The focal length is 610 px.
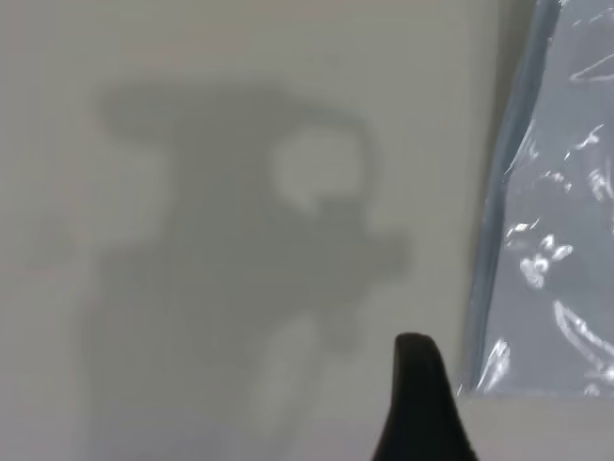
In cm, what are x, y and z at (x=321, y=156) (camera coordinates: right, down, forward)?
(0.7, -3.5, 28.7)

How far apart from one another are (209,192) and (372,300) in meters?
0.094

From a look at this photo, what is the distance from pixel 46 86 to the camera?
0.876 ft

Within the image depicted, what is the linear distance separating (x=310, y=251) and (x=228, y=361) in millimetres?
65

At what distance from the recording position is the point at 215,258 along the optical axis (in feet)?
0.936

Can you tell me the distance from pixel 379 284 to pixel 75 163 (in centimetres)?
15.0

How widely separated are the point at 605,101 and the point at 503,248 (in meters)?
0.088

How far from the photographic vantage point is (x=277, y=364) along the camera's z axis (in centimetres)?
29.5

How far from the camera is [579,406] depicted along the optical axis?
1.058 ft

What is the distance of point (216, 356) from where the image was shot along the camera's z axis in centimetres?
29.0

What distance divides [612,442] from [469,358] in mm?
97

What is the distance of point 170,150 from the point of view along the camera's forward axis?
0.909ft

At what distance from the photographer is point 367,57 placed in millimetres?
286

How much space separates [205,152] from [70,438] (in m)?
0.145

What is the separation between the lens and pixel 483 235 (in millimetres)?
303

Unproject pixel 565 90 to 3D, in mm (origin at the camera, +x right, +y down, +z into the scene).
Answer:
(126, -68, 300)

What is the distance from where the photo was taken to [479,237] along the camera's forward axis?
303mm

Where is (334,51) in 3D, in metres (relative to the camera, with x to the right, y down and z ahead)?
(0.013, -0.082, 0.283)
